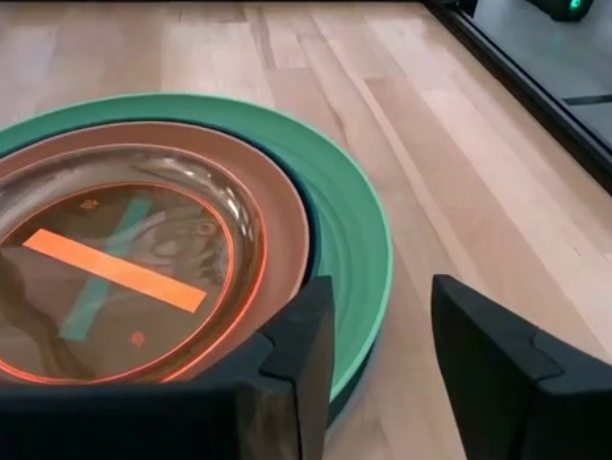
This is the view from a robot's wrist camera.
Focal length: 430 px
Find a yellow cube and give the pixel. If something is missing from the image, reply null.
null

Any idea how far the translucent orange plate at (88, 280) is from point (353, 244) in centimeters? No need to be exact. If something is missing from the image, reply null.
About 14 cm

